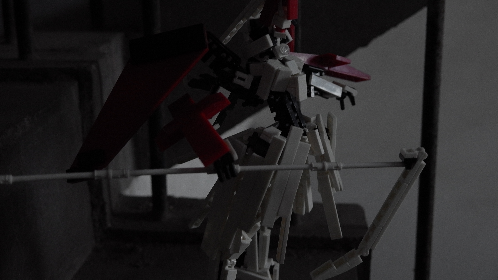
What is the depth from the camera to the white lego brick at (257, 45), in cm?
44.5
